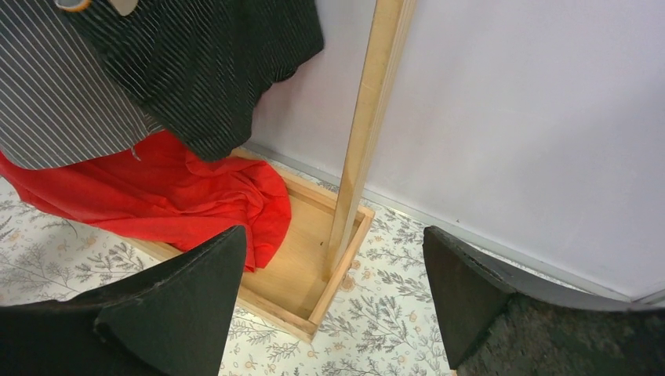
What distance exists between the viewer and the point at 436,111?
51.9 centimetres

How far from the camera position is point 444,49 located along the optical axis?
451 mm

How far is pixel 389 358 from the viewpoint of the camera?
0.506 m

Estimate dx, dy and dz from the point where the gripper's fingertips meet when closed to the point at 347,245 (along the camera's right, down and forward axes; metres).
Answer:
(0.018, 0.065, 0.374)

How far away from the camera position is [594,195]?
512 millimetres

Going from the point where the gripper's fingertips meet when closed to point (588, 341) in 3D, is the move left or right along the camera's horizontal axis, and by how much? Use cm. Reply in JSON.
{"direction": "right", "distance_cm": 4.0}

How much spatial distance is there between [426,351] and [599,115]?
40.6 cm

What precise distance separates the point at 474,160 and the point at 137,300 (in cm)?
56.0

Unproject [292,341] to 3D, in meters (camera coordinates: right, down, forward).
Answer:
(-0.065, 0.223, 0.504)

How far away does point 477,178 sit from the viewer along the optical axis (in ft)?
1.894

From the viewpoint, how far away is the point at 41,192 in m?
0.425

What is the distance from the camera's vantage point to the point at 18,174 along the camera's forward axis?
15.82 inches

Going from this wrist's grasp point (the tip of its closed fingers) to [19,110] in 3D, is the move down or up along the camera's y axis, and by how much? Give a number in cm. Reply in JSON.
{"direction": "up", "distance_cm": 9.3}

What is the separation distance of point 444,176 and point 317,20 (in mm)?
331

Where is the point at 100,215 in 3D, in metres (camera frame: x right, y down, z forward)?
(-0.339, 0.033, 0.487)

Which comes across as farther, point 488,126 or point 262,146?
point 262,146

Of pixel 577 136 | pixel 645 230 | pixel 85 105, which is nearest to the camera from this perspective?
pixel 85 105

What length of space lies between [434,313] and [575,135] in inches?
13.30

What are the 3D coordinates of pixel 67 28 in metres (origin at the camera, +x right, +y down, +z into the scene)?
(-0.249, -0.152, 0.313)

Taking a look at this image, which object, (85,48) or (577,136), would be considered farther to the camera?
(577,136)

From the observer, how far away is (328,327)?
20.58 inches

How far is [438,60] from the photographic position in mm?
464

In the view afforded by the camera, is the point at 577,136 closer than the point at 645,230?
Yes

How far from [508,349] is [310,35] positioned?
478 millimetres

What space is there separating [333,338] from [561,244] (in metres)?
0.439

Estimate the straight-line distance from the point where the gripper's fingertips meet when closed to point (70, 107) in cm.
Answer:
35.7

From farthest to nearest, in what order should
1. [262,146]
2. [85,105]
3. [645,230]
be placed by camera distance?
1. [262,146]
2. [645,230]
3. [85,105]
